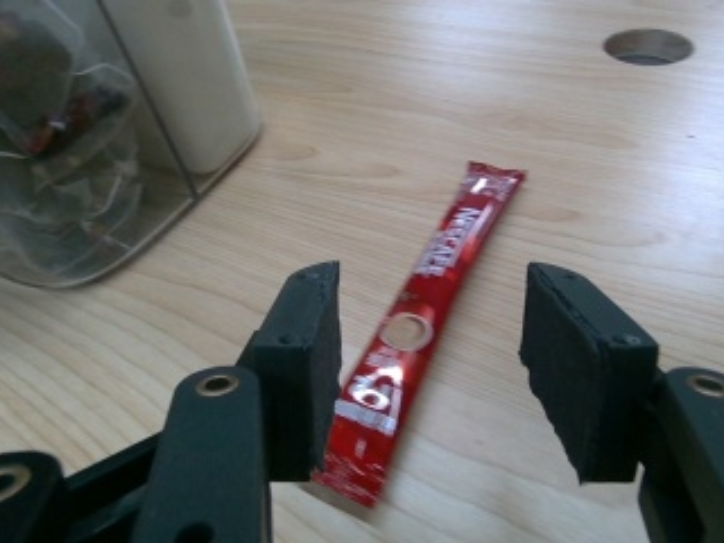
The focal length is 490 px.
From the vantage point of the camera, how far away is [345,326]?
0.181 m

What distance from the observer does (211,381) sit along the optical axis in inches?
2.80

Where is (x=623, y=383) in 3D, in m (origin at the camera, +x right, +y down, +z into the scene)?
(0.037, 0.016, 0.067)

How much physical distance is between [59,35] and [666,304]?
0.232 metres

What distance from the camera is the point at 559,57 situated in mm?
289

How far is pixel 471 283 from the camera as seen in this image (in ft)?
0.603

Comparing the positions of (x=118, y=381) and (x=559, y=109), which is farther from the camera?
(x=559, y=109)

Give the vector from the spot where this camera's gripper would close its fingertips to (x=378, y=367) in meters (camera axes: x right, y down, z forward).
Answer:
(-0.011, 0.023, 0.039)

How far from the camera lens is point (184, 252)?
22.5 cm

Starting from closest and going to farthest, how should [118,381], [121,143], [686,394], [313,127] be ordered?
[686,394] → [118,381] → [121,143] → [313,127]

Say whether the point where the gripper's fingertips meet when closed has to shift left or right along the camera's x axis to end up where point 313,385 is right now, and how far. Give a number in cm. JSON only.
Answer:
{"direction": "left", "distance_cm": 2.3}

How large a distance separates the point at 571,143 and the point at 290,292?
19.4 centimetres

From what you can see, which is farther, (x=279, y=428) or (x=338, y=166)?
(x=338, y=166)

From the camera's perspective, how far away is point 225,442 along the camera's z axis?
0.059 metres

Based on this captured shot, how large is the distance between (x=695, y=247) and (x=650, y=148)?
66 mm

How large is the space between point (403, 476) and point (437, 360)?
0.039 meters

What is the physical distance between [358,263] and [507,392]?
0.262ft

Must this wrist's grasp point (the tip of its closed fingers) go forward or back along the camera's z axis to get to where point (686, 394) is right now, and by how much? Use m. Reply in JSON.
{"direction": "back", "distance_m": 0.049}

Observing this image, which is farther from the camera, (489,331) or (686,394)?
(489,331)

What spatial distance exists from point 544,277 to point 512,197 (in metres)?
0.130

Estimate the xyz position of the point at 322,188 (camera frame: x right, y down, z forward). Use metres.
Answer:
(-0.019, -0.040, 0.239)

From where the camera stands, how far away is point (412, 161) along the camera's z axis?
0.242 m

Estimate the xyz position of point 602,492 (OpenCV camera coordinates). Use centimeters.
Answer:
(6.5, 5.9, 12.7)

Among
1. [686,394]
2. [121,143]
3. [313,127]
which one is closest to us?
[686,394]

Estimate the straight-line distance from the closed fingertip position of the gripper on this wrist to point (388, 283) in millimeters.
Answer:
80

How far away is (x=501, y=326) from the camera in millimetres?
169

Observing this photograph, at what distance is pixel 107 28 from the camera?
0.633ft
